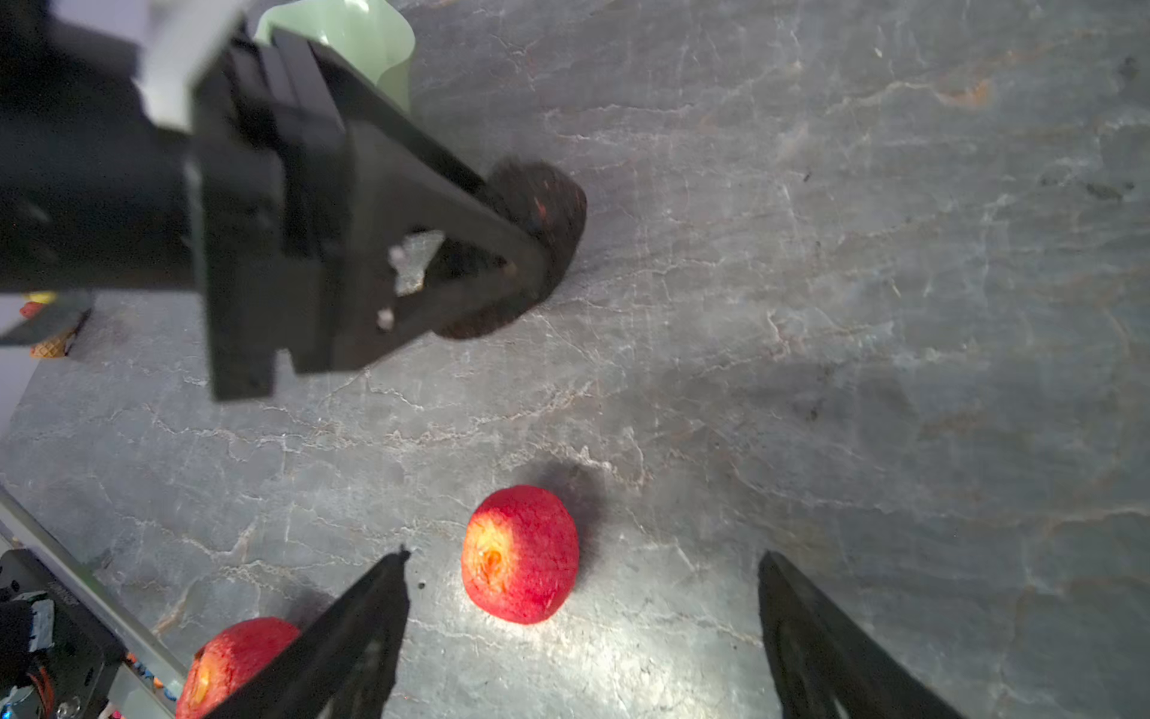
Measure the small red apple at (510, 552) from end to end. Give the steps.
True size ≈ 4.9 cm
Edges: (463, 546), (578, 562)
Size in pixels = √((578 − 463)² + (562 − 546)²) = 116 px
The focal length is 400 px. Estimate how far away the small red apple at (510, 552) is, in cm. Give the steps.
Depth = focal length × true size / size in pixels = 400 × 4.9 / 116 = 16.9 cm
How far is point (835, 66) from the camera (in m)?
0.218
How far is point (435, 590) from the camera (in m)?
0.218
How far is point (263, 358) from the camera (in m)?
0.099
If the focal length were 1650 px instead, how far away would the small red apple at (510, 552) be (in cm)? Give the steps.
Depth = focal length × true size / size in pixels = 1650 × 4.9 / 116 = 69.7 cm
